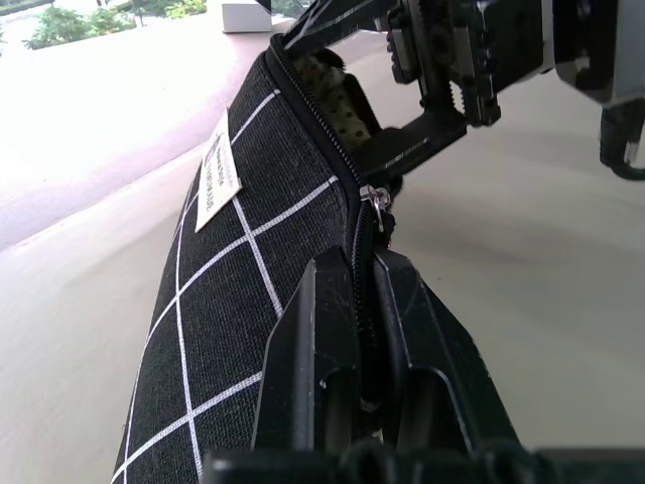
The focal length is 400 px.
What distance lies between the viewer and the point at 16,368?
6.10 inches

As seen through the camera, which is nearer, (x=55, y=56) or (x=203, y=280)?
(x=203, y=280)

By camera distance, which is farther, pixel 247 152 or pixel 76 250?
pixel 76 250

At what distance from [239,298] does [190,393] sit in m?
0.030

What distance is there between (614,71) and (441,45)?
5.4cm

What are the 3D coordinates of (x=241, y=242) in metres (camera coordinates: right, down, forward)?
(-0.026, -0.001, 0.126)

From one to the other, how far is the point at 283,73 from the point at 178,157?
0.192 m

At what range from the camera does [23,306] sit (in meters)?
0.180

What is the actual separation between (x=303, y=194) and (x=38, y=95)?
39.3cm

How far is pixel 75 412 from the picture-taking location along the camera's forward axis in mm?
143

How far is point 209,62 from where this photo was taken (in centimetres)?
48.7

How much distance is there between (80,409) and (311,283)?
12.3cm

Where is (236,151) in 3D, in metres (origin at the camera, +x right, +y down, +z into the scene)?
(-0.031, -0.033, 0.143)

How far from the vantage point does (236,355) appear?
0.108 meters

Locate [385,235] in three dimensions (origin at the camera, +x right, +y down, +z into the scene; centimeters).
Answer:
(1.6, -0.2, 10.2)

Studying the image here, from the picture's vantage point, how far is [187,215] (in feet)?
0.560

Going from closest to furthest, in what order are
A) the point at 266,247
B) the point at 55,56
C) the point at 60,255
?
the point at 266,247 < the point at 60,255 < the point at 55,56

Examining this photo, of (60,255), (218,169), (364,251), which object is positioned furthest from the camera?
(60,255)

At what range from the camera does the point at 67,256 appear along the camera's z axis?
0.208 metres

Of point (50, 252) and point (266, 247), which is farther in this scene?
point (50, 252)

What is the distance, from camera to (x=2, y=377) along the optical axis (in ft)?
0.497

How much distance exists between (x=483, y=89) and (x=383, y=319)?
4.20 inches

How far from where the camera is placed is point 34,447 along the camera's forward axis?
134mm
